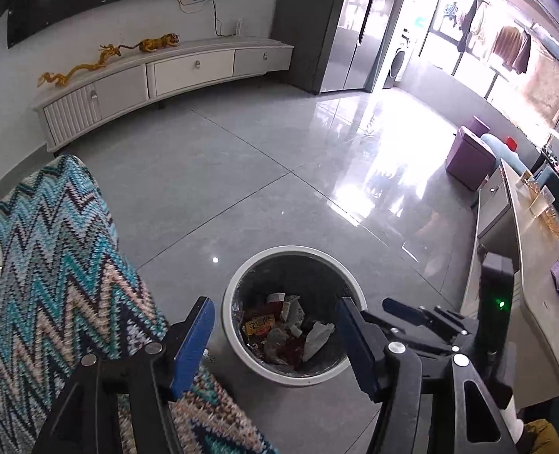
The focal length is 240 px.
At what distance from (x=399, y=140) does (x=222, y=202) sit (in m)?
1.386

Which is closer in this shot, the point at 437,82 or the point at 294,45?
the point at 294,45

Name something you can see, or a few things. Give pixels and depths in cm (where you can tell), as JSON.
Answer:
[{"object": "beige coffee table", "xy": [537, 281]}, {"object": "blue zigzag cloth", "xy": [60, 266]}, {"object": "white TV cabinet", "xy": [164, 77], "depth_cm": 101.9}, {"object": "round white trash bin", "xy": [237, 281], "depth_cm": 37.9}, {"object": "purple stool", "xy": [469, 158], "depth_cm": 119.8}]

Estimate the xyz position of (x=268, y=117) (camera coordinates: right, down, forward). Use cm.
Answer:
(-6.1, -64.5, 129.5)

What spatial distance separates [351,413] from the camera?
1.510 feet

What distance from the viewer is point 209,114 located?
48.58 inches

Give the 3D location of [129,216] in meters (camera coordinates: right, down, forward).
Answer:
(-0.534, -0.044, 0.727)

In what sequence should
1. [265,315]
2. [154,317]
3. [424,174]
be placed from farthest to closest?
[424,174] → [265,315] → [154,317]

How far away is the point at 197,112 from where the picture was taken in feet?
4.058

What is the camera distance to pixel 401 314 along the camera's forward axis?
22.9 centimetres

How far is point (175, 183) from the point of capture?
856 millimetres

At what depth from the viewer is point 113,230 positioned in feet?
0.718

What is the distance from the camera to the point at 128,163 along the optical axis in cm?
89.2

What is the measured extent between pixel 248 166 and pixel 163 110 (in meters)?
0.783

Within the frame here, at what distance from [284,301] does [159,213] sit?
55.1 cm

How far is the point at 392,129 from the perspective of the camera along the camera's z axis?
1603 mm

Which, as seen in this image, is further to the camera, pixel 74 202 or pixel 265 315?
pixel 265 315

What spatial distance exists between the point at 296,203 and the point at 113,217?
2.268ft
